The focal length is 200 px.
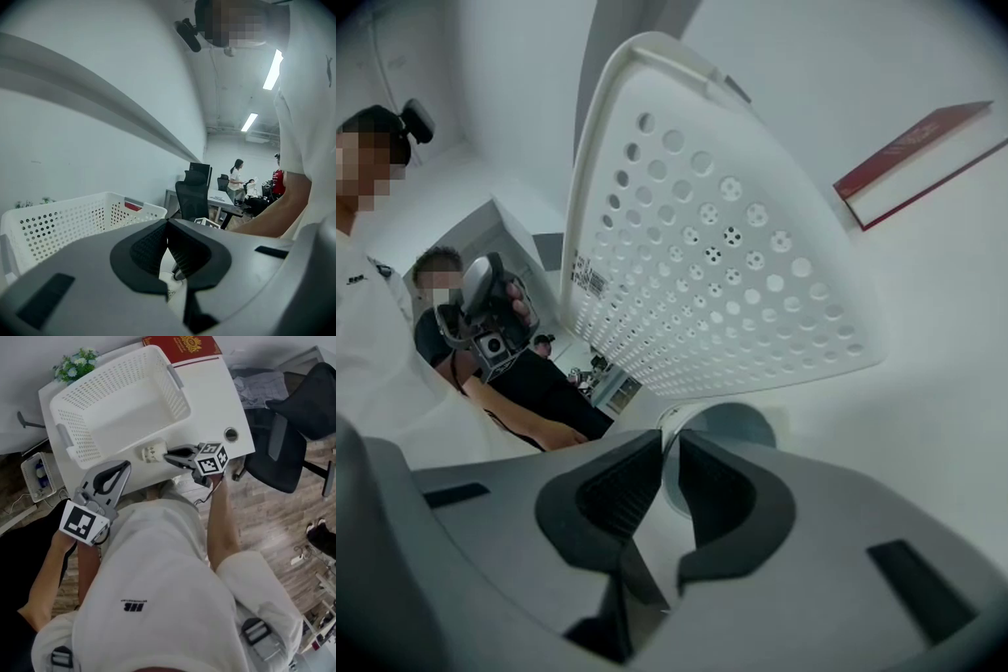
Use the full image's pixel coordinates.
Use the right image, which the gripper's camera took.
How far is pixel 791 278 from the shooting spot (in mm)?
88

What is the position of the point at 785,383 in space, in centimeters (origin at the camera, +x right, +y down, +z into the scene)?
(9.3, 4.0, 14.8)

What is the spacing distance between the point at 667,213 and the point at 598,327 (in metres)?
0.177

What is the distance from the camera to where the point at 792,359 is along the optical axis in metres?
0.125

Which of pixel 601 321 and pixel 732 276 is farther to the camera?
pixel 601 321

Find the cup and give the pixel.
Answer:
(735, 429)

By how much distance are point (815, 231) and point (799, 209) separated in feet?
0.038

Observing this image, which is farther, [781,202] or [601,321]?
[601,321]

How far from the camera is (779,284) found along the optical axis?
3.65 inches

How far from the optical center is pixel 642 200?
93 mm

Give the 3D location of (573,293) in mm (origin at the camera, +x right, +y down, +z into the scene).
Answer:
(-108, -47, 202)

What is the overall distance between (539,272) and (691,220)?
9.746ft

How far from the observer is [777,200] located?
6.6 cm

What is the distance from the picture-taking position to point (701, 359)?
179mm

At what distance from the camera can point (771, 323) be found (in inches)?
4.45

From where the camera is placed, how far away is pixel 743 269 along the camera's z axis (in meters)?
0.097

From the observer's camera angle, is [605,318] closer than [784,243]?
No
